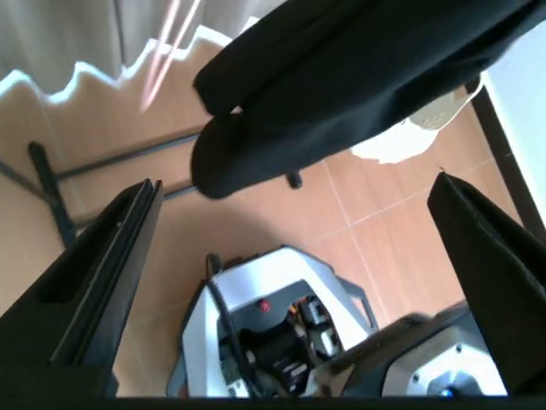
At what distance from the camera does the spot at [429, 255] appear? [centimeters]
~150.0 cm

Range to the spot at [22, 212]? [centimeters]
~108.4 cm

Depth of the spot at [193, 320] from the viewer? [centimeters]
~91.7 cm

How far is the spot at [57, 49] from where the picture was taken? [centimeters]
~101.9 cm

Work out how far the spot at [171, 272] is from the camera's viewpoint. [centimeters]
~118.2 cm

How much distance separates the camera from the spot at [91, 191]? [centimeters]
~114.6 cm

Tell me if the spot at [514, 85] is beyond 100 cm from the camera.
yes

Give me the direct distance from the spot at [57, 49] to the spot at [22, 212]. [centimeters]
~47.8 cm

